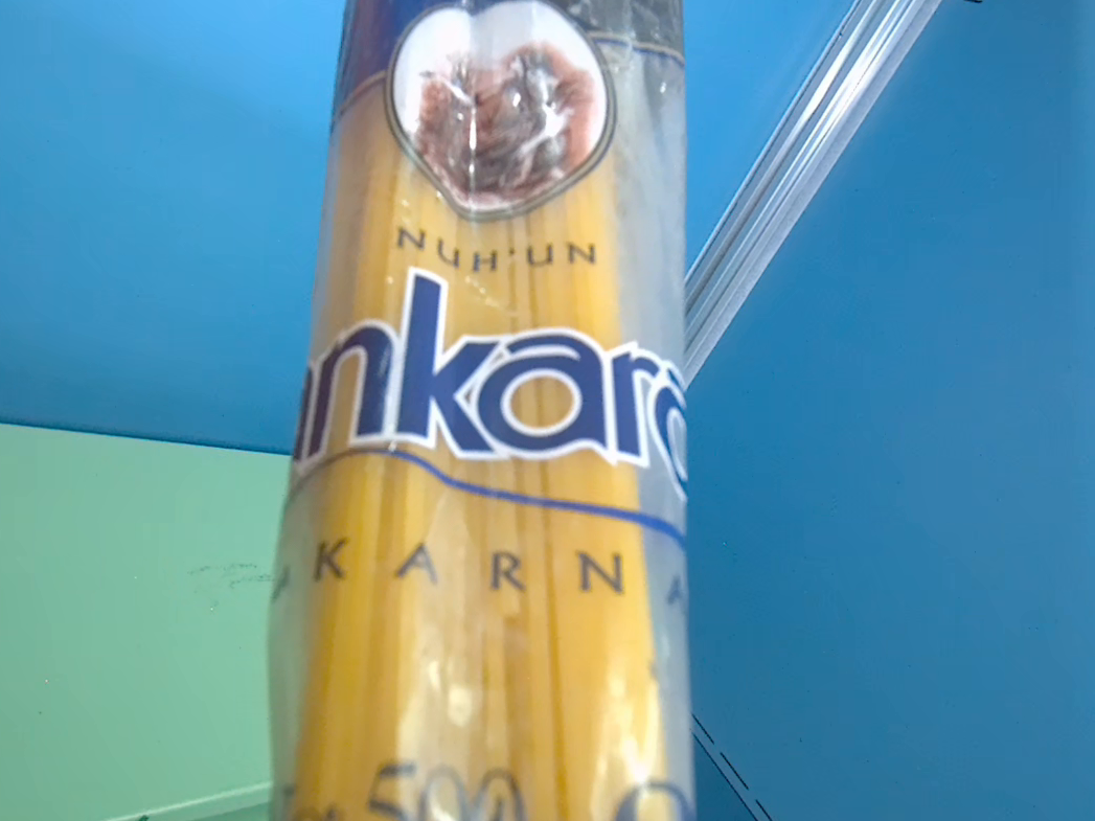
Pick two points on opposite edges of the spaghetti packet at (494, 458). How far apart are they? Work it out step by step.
Real size ≈ 4.1 cm
Endpoints: (293, 458), (683, 458)
Size in pixels = 683 - 293 = 390 px
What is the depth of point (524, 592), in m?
0.065
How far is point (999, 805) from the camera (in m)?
0.483
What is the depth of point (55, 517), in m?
0.306
